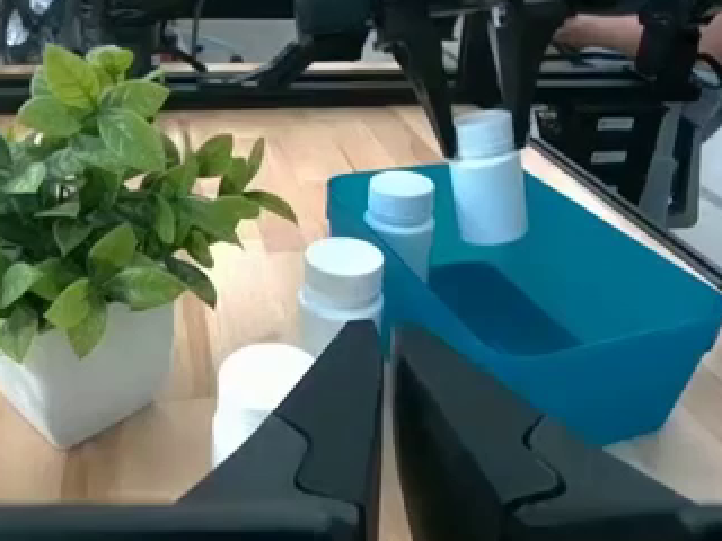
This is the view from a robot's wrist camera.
In a sideways sweep starting at the far left edge of the camera view, does the gripper line up with the plant after or before its current spot?
Answer:
before
Dragging the mouse pointer from the plant to the bottle at (x=486, y=172) in this image, which way would it move, left or right?
Answer:
right
If I poke the bottle at (x=486, y=172) on its right side, will it slide toward the centre of the photo?
Answer:
yes
To bring the camera into contact with one of the bottle at (x=486, y=172) or the plant, which needs less travel?
Answer:
the plant
